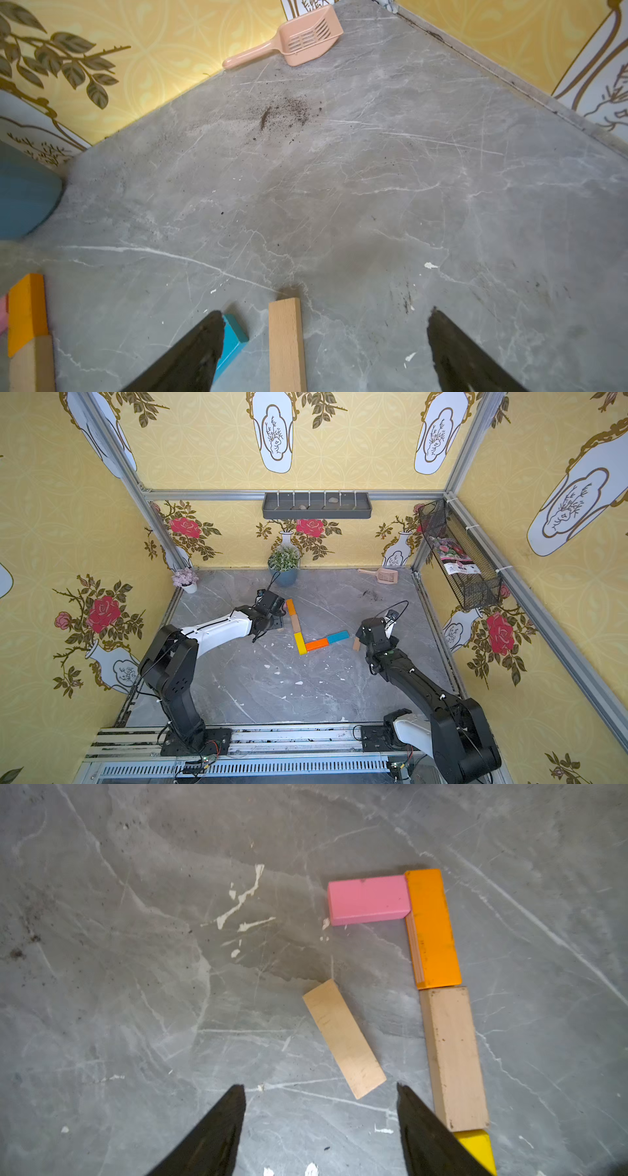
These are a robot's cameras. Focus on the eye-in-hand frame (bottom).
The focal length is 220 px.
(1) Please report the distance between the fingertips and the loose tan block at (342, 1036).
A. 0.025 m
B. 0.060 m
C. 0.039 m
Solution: B. 0.060 m
